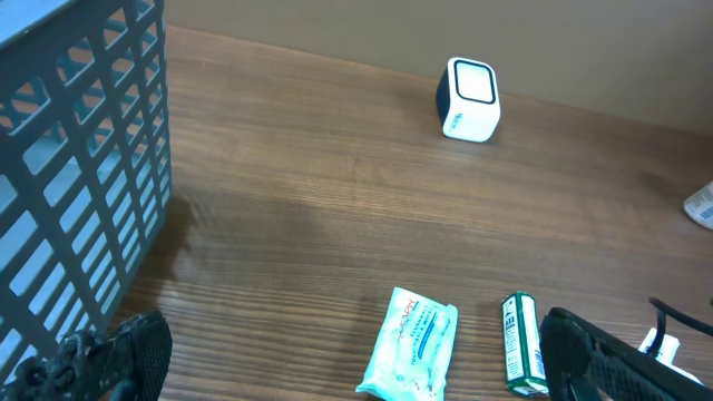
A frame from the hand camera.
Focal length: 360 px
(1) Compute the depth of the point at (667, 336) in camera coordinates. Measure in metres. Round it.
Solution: around 0.42 m
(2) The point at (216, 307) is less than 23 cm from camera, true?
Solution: nope
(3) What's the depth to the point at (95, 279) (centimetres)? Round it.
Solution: around 25 cm
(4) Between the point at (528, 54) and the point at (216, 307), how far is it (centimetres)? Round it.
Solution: around 70 cm
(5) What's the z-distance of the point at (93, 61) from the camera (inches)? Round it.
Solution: around 7 in
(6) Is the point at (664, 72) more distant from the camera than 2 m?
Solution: nope
